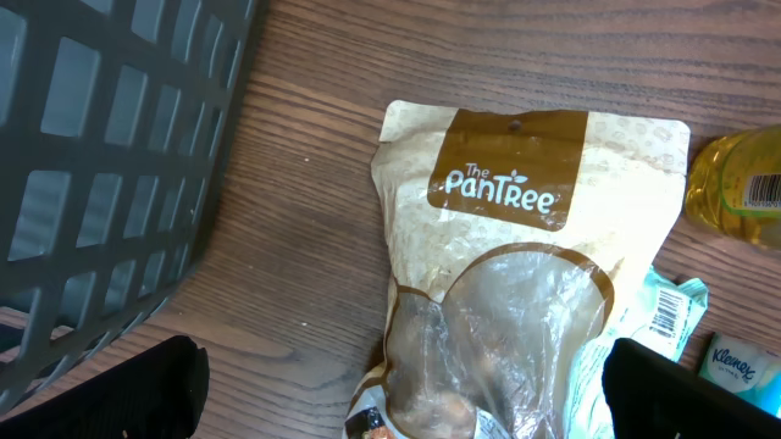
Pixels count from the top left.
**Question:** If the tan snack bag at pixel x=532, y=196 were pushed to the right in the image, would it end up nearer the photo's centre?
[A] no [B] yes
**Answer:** A

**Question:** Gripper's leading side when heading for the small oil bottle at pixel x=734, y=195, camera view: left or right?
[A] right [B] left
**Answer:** A

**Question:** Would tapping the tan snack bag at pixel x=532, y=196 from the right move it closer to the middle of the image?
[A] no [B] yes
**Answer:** B

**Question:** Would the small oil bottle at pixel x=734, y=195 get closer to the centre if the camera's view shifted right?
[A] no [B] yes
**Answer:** B

